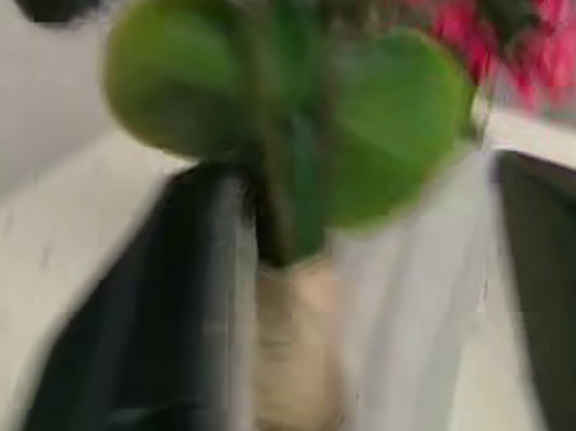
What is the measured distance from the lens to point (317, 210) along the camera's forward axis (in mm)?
109

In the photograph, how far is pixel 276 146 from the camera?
105 millimetres

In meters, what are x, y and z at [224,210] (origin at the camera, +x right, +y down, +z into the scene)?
(-0.007, -0.001, 0.088)

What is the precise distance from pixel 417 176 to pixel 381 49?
1.8cm

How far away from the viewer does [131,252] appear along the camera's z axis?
0.270ft

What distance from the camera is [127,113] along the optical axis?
124mm

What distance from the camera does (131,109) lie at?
0.398 ft

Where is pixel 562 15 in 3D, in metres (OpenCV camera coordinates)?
(0.081, -0.059, 0.230)

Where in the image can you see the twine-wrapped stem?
(297,373)

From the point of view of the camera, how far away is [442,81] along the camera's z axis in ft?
0.366

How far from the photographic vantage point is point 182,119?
0.115m

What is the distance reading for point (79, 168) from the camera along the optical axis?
46.3cm

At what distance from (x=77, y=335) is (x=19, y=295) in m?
0.297
